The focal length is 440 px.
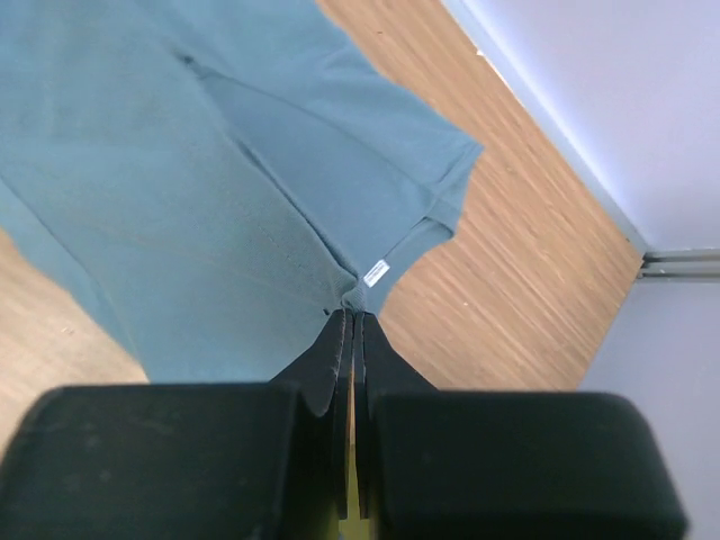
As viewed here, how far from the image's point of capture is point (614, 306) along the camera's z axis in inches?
20.70

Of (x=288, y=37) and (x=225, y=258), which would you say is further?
(x=288, y=37)

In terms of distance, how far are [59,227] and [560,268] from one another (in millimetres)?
470

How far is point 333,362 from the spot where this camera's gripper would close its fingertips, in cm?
5.3

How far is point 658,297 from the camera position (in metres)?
0.55

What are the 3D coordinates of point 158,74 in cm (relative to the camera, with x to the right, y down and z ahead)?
(-14.8, -14.2, 31.8)

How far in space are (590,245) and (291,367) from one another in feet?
1.65

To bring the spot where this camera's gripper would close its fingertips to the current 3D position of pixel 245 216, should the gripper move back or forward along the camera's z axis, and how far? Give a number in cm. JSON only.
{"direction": "forward", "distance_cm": 17.3}

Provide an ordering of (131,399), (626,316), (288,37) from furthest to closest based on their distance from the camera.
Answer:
1. (626,316)
2. (288,37)
3. (131,399)

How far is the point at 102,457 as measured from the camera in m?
0.03

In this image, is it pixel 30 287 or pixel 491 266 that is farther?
pixel 491 266

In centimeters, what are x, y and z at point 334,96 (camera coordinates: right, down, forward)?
(-2.3, -14.9, 37.8)

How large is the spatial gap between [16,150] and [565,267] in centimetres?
50.5

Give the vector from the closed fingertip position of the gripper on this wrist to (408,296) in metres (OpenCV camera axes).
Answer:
(0.047, 0.007, 0.260)

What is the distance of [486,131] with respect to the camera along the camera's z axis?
0.45 meters

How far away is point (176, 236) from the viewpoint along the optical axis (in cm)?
31.4

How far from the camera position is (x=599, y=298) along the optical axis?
515 millimetres

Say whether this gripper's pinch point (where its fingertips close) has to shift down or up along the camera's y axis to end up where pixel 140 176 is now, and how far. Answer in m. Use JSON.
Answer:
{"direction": "up", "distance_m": 0.084}

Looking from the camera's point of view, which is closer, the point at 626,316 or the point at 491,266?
the point at 491,266

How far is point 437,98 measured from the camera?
1.396 ft

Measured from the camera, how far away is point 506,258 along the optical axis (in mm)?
458

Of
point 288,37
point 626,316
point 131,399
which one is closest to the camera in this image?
point 131,399

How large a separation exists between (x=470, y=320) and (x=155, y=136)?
0.32 meters

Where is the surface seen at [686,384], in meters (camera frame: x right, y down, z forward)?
(0.338, 0.119, 0.453)

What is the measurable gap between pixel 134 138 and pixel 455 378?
342 millimetres

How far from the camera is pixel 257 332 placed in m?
0.32
